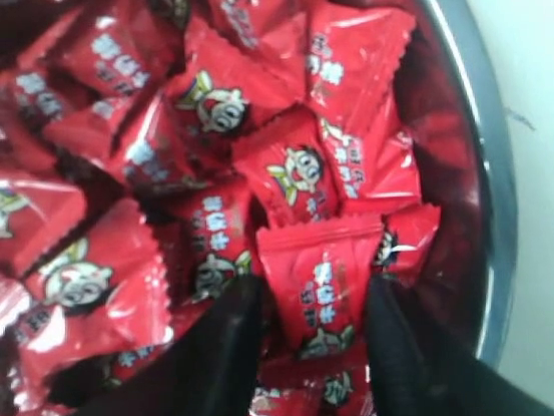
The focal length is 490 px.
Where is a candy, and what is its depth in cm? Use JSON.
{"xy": [317, 271], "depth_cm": 11.7}
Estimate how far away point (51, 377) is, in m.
0.100
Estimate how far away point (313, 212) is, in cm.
12.3
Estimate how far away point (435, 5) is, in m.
0.096
